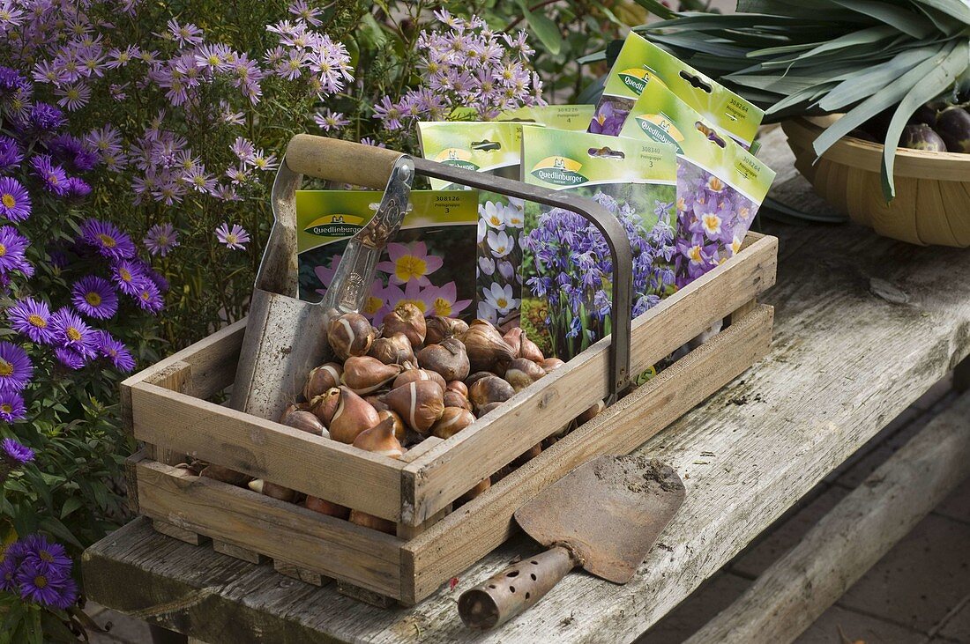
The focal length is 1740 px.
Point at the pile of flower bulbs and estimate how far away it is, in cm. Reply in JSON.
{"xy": [408, 390], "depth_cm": 114.5}
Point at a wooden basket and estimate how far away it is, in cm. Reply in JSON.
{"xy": [433, 461], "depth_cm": 107.6}
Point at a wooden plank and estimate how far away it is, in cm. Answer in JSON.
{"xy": [578, 386], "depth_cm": 120.9}
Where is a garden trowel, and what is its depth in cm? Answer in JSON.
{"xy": [275, 284], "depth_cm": 122.9}
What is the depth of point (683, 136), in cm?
138.8
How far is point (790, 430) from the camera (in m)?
1.335
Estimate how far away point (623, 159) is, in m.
1.335
